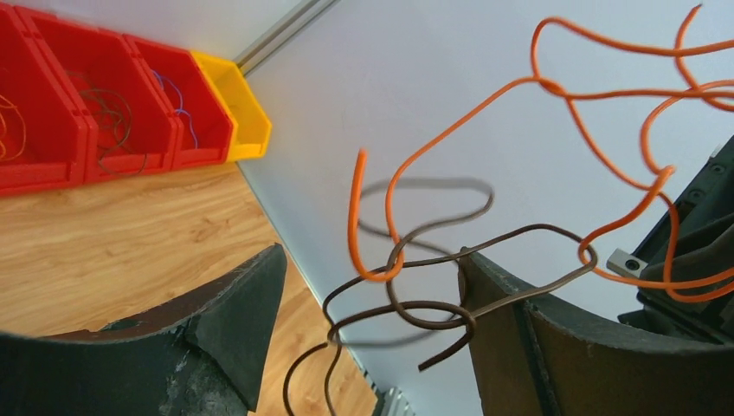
Estimate the camera's range to the spot at pixel 99,311.
About 38.0 centimetres from the camera.
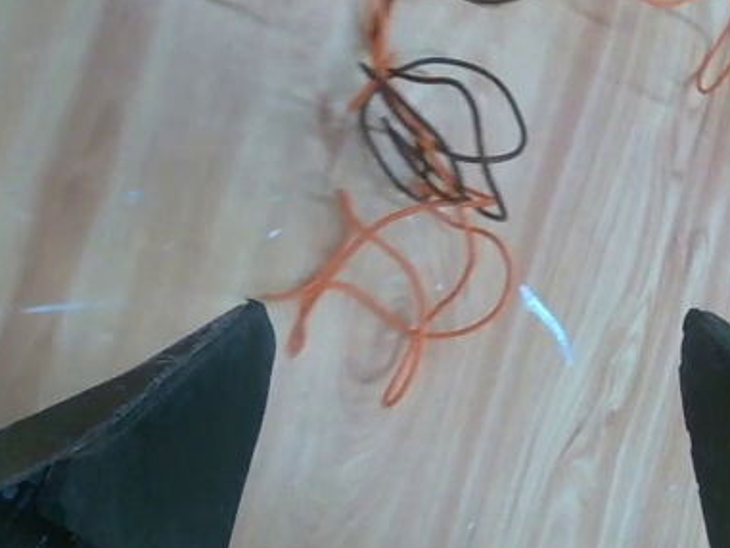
Estimate the camera's range to the spot at pixel 324,336.
About 26.0 centimetres from the camera.
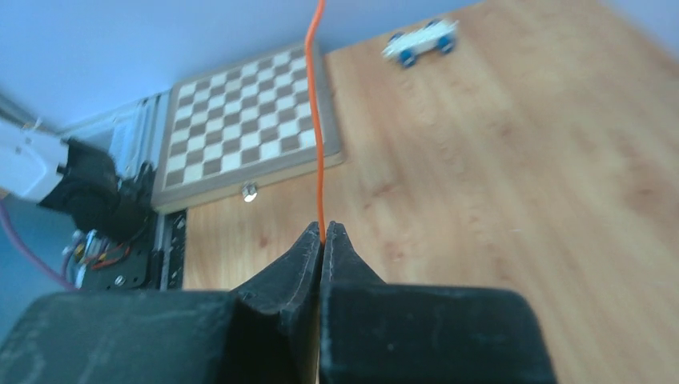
Estimate the camera's range to the spot at pixel 599,84.
About 45.5 centimetres from the camera.
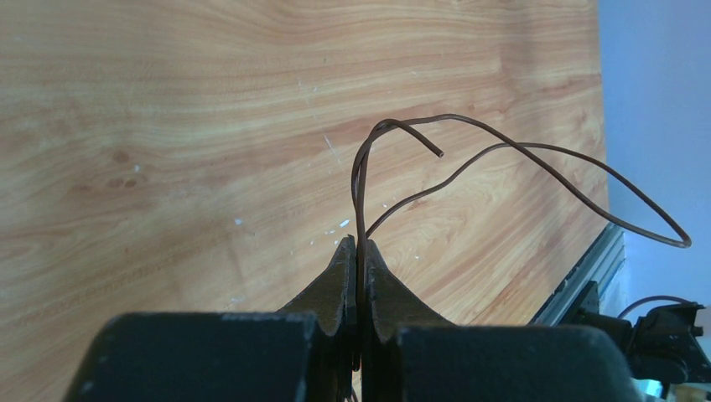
Estimate the camera's range to the spot at pixel 411,205.
About 27.6 centimetres from the camera.
